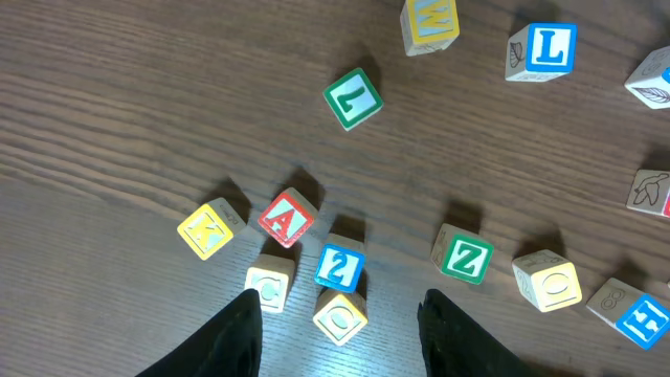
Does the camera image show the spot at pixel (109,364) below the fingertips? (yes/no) Yes.
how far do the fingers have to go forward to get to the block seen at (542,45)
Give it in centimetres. About 16.2 cm.
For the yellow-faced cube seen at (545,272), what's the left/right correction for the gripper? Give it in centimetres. That's 14.3 cm right.
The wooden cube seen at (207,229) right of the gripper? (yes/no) no
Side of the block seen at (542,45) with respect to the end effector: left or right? right
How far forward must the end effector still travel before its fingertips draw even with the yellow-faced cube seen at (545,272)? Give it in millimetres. Approx. 112 mm.
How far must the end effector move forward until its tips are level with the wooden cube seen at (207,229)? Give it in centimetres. Around 12.8 cm to go.
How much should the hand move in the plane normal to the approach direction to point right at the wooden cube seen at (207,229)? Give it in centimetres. The gripper should go 8.9 cm left and 5.7 cm down.
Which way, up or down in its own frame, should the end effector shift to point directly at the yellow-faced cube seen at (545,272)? The gripper should go down.
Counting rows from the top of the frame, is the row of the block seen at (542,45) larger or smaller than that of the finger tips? The row number is smaller for the block seen at (542,45).
